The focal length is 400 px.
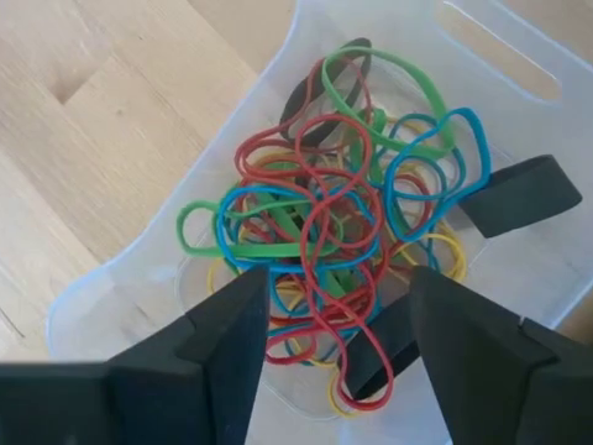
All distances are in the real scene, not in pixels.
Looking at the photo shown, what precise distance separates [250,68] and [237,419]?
186mm

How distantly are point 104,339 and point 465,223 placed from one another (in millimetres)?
209

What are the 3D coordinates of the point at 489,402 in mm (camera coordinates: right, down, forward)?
(33, 31, 67)

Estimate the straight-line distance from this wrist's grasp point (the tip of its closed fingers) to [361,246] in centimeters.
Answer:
6.2

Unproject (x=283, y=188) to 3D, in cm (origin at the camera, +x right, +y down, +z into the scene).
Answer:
(-0.6, -1.5, 17.1)

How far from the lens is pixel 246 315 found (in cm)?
7.5

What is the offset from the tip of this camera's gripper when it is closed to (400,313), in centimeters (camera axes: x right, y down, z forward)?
(3.3, 2.2, 6.3)

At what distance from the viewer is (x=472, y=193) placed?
0.18m

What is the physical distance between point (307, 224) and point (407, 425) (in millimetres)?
123

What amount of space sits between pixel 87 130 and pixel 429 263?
7.97 inches

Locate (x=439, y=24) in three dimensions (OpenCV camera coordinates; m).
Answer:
(0.072, -0.100, 0.198)

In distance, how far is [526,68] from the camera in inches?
7.55

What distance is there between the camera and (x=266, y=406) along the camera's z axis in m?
0.22

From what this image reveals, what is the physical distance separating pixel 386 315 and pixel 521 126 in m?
0.12

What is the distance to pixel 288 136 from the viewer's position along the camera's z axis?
19.6 cm

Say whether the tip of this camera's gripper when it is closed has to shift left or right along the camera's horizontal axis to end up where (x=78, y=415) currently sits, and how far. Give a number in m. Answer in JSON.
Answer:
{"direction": "left", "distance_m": 0.031}

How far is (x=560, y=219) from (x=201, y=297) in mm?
188

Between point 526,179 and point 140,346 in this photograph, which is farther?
point 526,179

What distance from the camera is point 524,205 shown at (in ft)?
0.53

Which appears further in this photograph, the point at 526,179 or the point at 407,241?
the point at 407,241

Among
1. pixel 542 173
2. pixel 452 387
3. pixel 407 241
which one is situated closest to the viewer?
pixel 452 387

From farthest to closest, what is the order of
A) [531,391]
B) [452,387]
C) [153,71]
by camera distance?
[153,71], [452,387], [531,391]

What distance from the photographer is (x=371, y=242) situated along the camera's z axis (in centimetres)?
17.0

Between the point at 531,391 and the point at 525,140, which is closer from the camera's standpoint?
the point at 531,391

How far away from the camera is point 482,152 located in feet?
0.62

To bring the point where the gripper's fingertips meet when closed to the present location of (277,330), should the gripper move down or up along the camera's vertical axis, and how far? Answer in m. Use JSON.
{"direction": "down", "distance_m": 0.033}

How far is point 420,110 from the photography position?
200 millimetres
